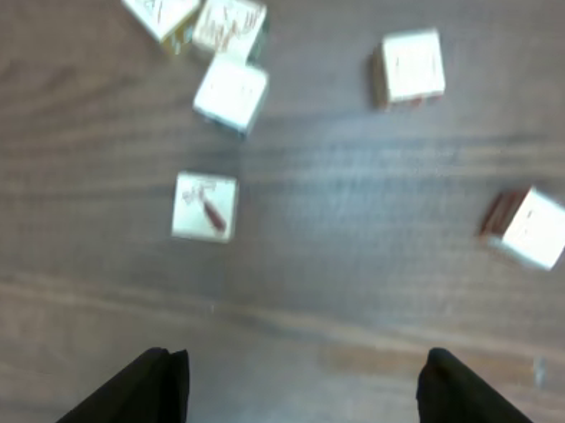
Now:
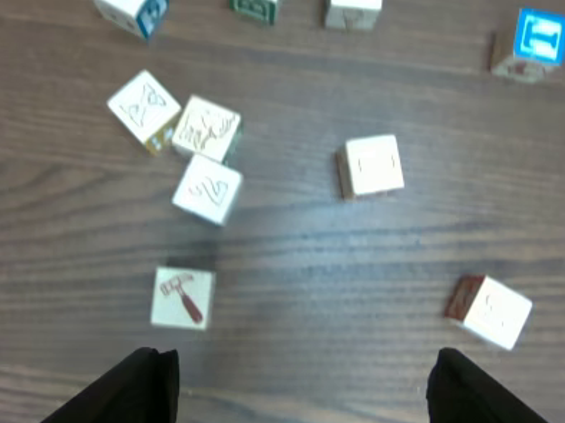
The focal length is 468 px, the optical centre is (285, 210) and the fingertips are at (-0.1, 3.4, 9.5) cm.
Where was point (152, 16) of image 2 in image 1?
out of view
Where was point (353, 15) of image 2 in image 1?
out of view
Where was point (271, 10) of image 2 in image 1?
out of view
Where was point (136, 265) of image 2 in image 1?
[157, 174]
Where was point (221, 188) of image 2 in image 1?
[245, 91]
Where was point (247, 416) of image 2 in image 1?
[269, 331]
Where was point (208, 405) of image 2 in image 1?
[229, 320]
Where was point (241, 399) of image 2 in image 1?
[263, 314]
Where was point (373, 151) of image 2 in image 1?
[413, 49]
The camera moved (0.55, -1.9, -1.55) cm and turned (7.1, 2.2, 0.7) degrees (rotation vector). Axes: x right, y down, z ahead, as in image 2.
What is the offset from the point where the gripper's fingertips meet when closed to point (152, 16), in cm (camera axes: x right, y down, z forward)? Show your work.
In image 1: out of view, so can't triangulate
Depth by eye ≈ 28.2 cm
Right of the camera = (x - centre x) · depth / focal length = (152 - 285) · 28.2 / 468 = -8.0 cm
Down from the camera = (y - centre y) · depth / focal length = (16 - 210) · 28.2 / 468 = -11.7 cm
Offset = (right, down, depth) - fingertips = (-8.0, -11.7, 28.2) - (-0.1, 3.4, 9.5) = (-7.9, -15.1, 18.7) cm
Would the fingertips close on that exact spot? no
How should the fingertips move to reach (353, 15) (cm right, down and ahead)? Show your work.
In image 1: out of view, so can't triangulate
Depth by eye ≈ 28.2 cm
Right of the camera ≈ 4.1 cm
Down from the camera ≈ -11.9 cm
Offset = (right, down, depth) - fingertips = (4.1, -11.9, 28.2) - (-0.1, 3.4, 9.5) = (4.2, -15.3, 18.7) cm
Would the fingertips close on that exact spot? no
